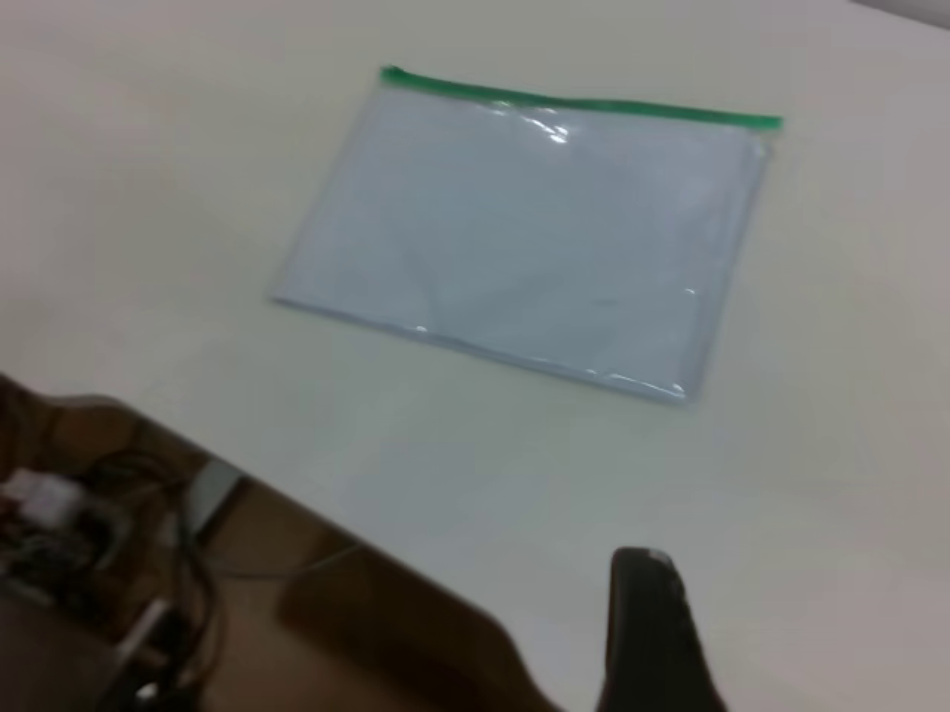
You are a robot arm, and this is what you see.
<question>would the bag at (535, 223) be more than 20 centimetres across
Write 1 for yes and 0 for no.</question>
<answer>1</answer>
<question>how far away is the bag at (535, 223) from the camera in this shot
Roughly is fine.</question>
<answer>65 centimetres</answer>
